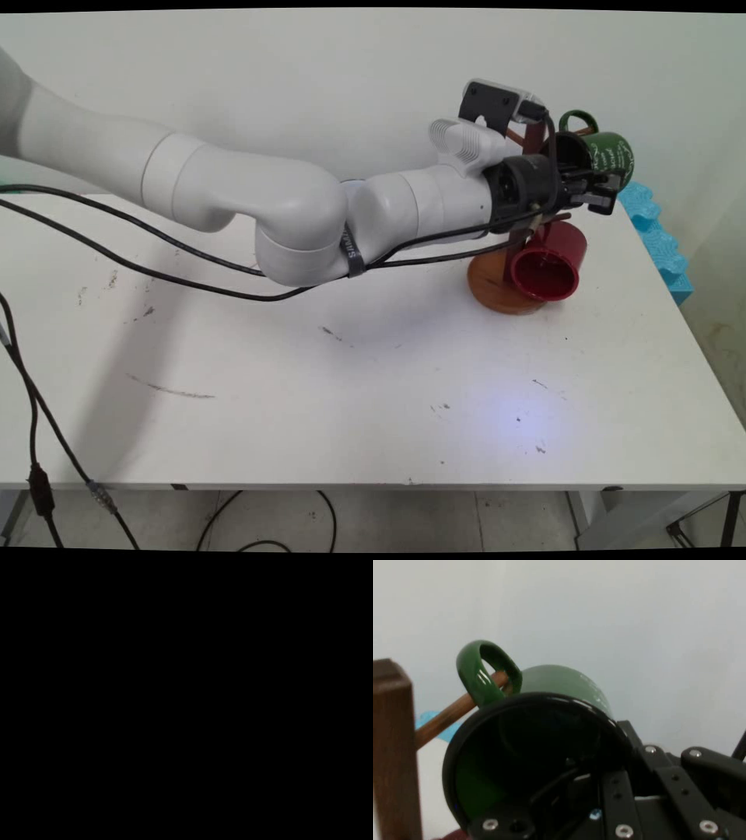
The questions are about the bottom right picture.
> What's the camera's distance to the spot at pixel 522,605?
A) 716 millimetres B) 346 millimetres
A)
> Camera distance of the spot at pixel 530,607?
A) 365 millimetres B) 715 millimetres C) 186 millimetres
B)
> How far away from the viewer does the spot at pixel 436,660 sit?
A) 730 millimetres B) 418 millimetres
A)
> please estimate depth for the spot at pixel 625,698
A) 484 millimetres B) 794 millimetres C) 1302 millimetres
B)
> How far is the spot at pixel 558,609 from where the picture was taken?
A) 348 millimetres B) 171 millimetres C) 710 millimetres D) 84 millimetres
C)
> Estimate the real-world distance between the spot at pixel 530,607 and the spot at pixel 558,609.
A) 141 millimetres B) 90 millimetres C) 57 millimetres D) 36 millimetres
C)
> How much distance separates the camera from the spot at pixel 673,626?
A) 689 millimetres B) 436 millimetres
A)
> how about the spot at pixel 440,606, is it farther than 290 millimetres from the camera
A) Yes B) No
A)
